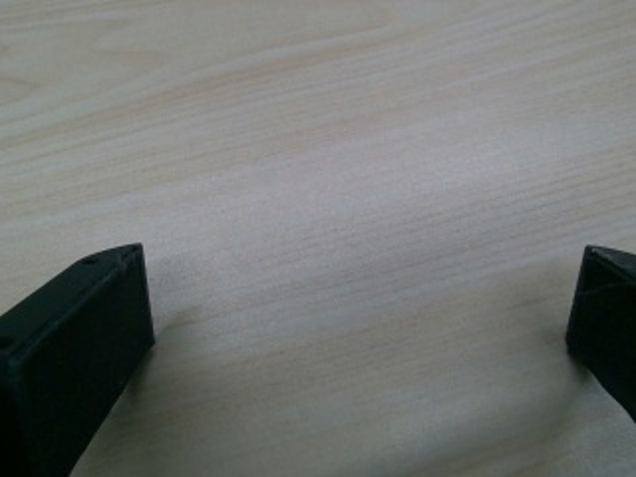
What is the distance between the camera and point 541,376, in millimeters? 97 millimeters
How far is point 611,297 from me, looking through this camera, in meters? 0.076 meters
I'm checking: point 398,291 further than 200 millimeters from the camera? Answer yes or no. No
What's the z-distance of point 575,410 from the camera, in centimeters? 9.3 centimeters
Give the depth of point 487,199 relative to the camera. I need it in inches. 4.6 inches
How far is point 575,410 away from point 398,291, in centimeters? 4.6 centimeters
